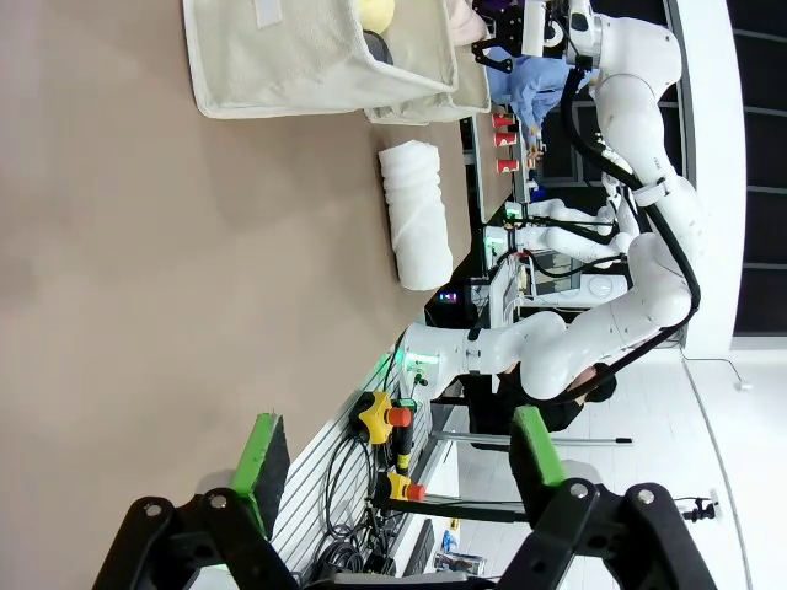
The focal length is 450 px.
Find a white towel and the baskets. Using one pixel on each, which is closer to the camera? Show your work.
White towel: pixel (415, 219), depth ≈ 59.6 cm
Baskets: pixel (308, 68), depth ≈ 25.9 cm
Depths: 25.9 < 59.6
Closer to the camera: baskets
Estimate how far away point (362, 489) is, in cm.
87.0
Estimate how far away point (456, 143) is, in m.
1.028
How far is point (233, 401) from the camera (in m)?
0.333
